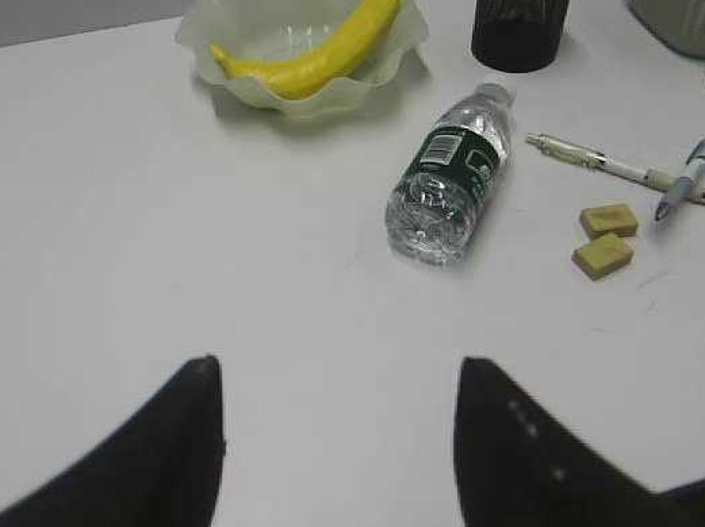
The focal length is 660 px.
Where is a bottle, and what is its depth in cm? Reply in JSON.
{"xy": [437, 200], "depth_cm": 42.0}
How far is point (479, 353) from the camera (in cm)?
40.3
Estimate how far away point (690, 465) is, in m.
0.352
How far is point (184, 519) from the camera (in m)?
0.094
